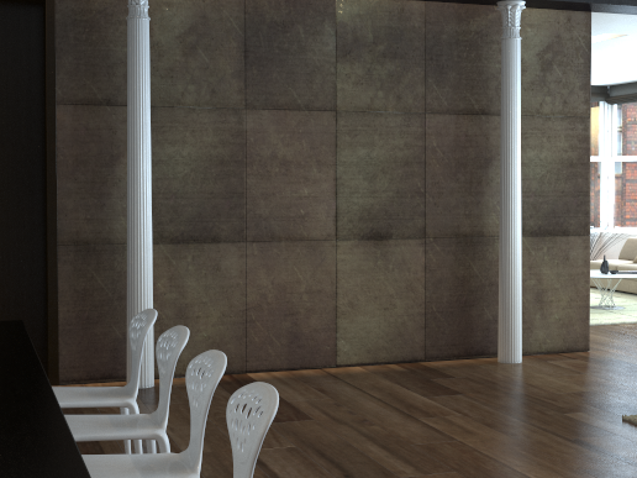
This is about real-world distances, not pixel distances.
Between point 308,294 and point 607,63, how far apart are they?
7.24 m

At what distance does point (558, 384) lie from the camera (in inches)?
307

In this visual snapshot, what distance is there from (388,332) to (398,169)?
4.27 ft

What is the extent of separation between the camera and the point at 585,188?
30.2 feet

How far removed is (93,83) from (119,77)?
0.19 m

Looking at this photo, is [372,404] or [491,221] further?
[491,221]

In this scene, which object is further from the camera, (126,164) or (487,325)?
(487,325)

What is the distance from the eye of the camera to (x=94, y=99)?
7.95m

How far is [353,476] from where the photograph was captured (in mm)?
5443

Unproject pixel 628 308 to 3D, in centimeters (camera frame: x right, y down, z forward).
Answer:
(353, 79, 1228)

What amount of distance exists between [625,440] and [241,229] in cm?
343

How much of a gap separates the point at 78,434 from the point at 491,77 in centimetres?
547

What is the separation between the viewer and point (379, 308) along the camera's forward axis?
8.69 meters

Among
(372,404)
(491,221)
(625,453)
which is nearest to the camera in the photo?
(625,453)

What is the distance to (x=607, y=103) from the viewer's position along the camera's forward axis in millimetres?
17226

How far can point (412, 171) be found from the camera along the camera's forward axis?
28.6 feet

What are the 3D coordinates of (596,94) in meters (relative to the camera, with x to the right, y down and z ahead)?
(4.43, -2.30, 17.16)

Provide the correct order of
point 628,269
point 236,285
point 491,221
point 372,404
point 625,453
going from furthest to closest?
1. point 628,269
2. point 491,221
3. point 236,285
4. point 372,404
5. point 625,453

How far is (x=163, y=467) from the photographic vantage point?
3.98 metres

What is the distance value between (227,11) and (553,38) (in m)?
2.78

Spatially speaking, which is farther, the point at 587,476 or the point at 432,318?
the point at 432,318

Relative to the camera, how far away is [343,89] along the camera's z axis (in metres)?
8.51

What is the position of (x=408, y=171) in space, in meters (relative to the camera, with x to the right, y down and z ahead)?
(0.72, -0.54, 8.71)
